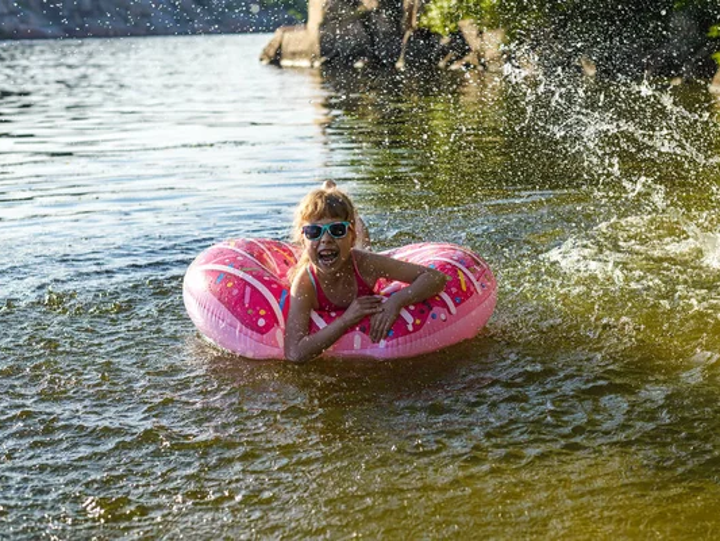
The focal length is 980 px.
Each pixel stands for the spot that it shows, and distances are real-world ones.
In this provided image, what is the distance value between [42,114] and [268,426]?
1897 cm

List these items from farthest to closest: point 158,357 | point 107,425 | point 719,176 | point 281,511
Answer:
point 719,176 → point 158,357 → point 107,425 → point 281,511

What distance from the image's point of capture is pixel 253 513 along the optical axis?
408 cm

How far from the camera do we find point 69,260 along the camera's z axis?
830 centimetres

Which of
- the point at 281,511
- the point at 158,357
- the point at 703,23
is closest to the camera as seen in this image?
the point at 281,511

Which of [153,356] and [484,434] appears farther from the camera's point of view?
[153,356]

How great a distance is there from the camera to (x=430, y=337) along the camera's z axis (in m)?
5.89

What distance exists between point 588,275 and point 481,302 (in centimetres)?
148

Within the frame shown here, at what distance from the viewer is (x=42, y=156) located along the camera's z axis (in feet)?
50.0

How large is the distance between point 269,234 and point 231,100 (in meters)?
15.8

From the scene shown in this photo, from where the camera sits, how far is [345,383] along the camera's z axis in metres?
5.52

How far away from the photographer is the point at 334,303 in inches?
231

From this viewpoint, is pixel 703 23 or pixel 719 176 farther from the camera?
pixel 703 23

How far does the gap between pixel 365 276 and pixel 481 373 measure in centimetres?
91

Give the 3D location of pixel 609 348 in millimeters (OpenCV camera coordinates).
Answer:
(1500, 466, 5870)

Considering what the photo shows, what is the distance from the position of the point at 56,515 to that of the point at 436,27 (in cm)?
2894

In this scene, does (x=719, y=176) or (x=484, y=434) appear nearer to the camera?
(x=484, y=434)

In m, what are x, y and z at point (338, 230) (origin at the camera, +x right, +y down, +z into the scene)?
(-0.12, -0.22, 5.50)

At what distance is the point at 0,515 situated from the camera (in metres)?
4.08

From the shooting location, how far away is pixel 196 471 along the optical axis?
447cm

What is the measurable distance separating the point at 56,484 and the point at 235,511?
2.86ft

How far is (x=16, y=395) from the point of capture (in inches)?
212

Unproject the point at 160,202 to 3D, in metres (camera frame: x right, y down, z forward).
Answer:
(-2.26, -0.77, 11.09)
